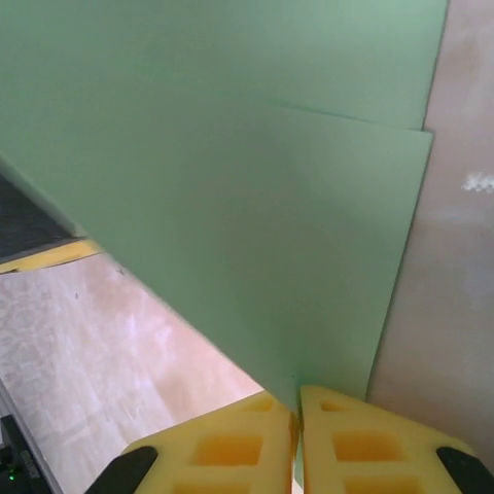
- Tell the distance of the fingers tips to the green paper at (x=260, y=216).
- Looks like 4.6 centimeters.
